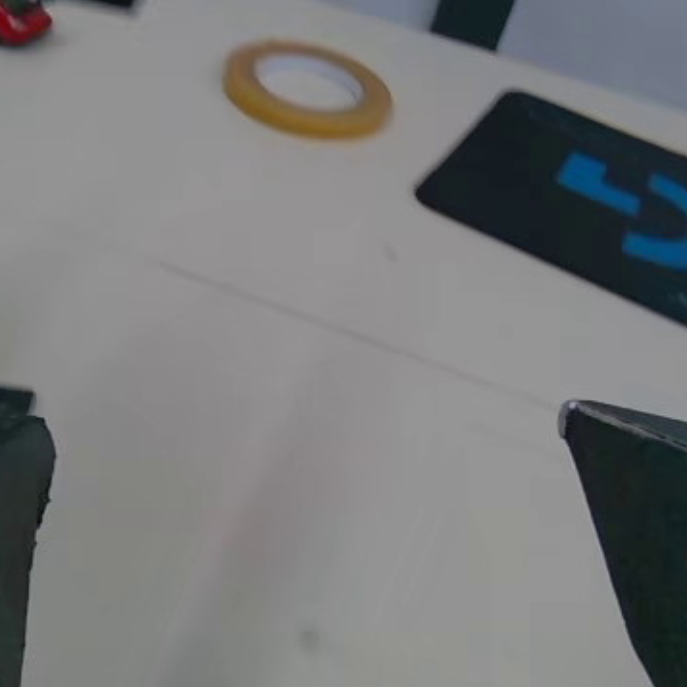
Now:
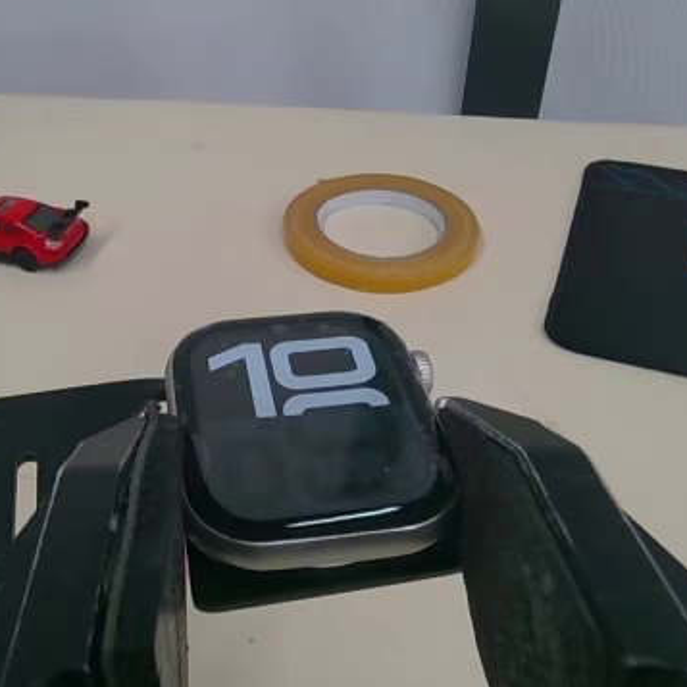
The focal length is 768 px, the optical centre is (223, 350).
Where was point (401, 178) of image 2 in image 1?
[341, 55]
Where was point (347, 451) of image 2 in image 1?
moved
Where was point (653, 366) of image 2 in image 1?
[490, 235]
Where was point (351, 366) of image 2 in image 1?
moved
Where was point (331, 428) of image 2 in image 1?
moved
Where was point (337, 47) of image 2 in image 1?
out of view
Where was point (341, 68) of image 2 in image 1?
out of view
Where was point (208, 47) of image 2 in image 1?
out of view
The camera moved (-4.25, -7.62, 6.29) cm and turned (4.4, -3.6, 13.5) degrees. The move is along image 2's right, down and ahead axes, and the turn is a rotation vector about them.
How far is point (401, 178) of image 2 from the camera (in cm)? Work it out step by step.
Match in image 1: (341, 55)
Lens distortion: small
Without the rotation = (341, 55) rotated by (-4.4, 3.6, -13.5) degrees = (322, 94)
Parallax in y = 94 − 178 = -84 px
Pixels from centre = 94 − 350 = -256 px
Depth = (focal length × move down − pixels from centre × move ahead) / parallax = (768 × (-7.62) − (-256) × 6.29) / (-84) = (-5852.16 − (-1610.24)) / (-84) = -4241.92 / (-84) = 50.5 cm
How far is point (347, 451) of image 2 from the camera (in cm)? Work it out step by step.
Match in image 1: it moved, so can't triangulate
Estimated depth ≈ 9.7 cm
